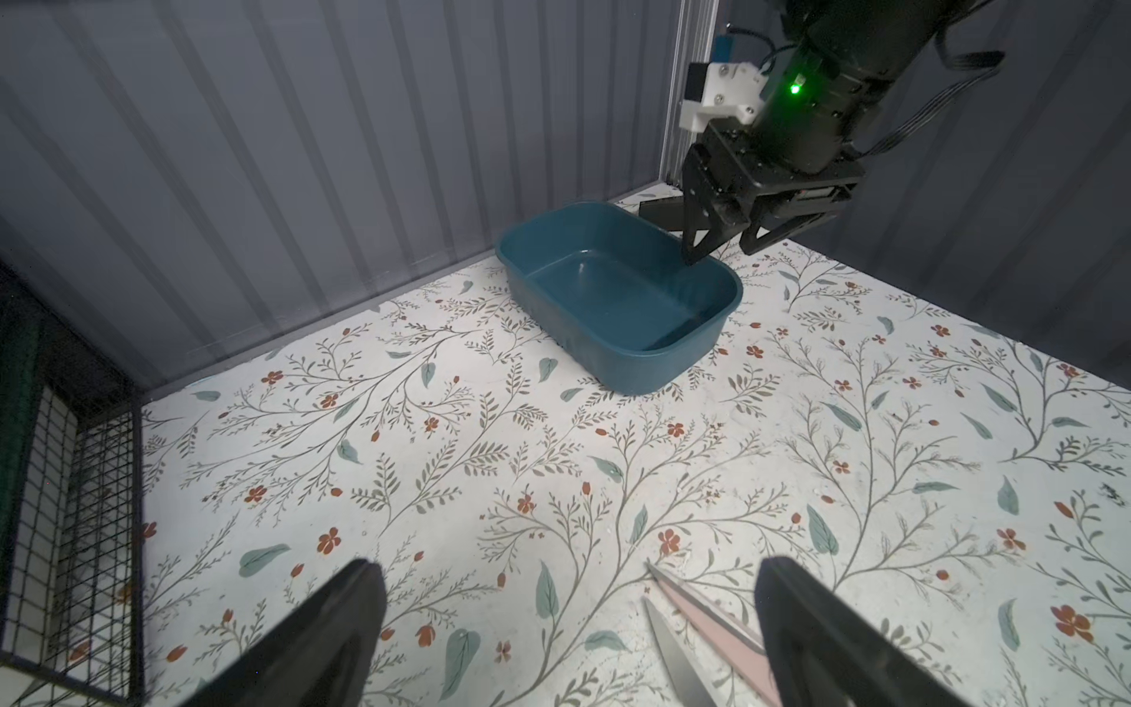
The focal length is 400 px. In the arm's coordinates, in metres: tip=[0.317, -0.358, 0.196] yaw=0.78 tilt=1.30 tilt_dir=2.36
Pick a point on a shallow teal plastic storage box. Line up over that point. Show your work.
Shallow teal plastic storage box: at (634, 310)
Spot straight below the gripper: below the image
Gap right in the image ≈ 0.069 m
Gap up in the image ≈ 0.321 m
Image right, in the arm's axes = (cos(yaw), sin(yaw)) = (cos(0.78), sin(0.78)) = (0.711, 0.703)
Image up, in the arm's axes = (-sin(yaw), cos(yaw)) = (-0.703, 0.711)
Move = gap right · image right + gap up · image up = 0.069 · (0.711, 0.703) + 0.321 · (-0.703, 0.711) = (-0.177, 0.277) m
Goal = tip + move = (0.317, -0.358) + (-0.177, 0.277) = (0.140, -0.081) m
Distance to move = √((-0.177)² + 0.277²) = 0.329 m
Lined up already (within 0.02 m)? 0.329 ≥ 0.02, so no
